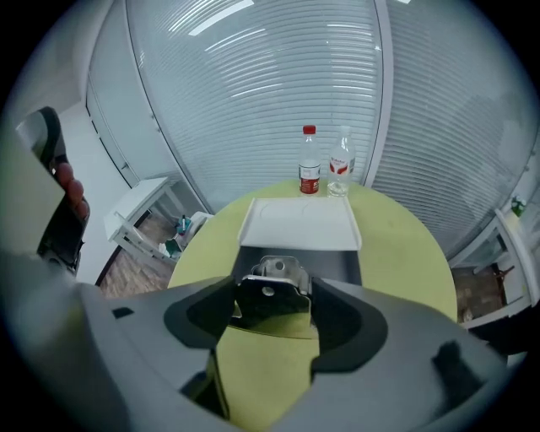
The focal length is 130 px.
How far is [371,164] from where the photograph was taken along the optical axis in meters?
0.391

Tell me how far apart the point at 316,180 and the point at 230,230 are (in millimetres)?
310

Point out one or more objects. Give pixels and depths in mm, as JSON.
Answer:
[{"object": "raised lid", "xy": [299, 224], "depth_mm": 279}]

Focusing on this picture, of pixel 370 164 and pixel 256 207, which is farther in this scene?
pixel 370 164

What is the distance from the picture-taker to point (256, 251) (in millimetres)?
266

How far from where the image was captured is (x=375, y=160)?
37.5 cm

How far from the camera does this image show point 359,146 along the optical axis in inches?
15.63

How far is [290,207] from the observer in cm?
31.7

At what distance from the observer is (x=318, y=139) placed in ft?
1.438

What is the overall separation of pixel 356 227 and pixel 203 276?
379 millimetres

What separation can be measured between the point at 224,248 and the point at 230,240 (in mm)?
30

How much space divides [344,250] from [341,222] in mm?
66

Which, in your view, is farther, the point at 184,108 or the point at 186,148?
the point at 186,148

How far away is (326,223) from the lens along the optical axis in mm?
267

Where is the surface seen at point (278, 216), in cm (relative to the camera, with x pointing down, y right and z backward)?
(0.4, 1.7, -30.4)

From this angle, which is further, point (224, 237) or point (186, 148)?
point (186, 148)

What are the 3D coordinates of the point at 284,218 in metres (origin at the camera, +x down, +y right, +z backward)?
(0.008, 0.033, -0.298)

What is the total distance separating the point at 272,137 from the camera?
495mm
